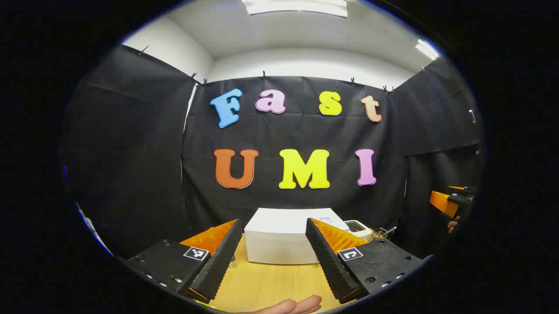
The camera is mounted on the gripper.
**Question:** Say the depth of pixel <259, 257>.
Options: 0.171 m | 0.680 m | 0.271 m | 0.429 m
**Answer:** 0.429 m

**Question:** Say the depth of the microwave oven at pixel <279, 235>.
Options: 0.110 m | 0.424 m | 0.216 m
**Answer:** 0.424 m

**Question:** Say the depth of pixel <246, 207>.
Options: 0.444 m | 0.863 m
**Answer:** 0.863 m

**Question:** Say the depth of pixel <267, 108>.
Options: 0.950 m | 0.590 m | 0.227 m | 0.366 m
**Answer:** 0.950 m

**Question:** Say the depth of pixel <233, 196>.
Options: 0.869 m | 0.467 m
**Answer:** 0.869 m

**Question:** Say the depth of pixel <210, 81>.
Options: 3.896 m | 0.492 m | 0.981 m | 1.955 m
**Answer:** 0.981 m

